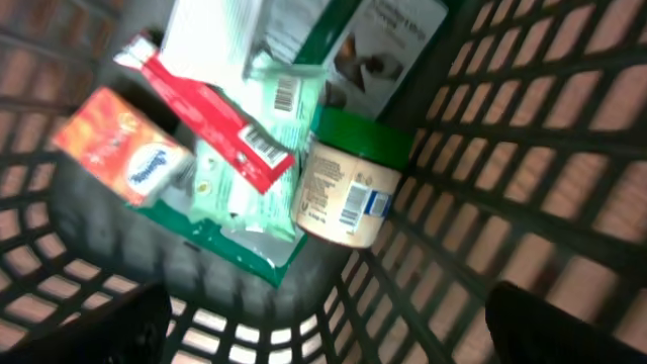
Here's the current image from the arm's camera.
### In pixel coordinates, is x of the pale green pouch at 243,192 minus x of the cream jar at 348,187 positive or negative?
Negative.

### Suppose the orange box at 122,152 gets nudged to the right in the picture; would it end up more centred?
Yes.

### Tap the cream jar at 348,187 on its right side, camera view. Does the cream jar at 348,187 end up closer or farther, relative to the long red packet at 218,115?
Closer.

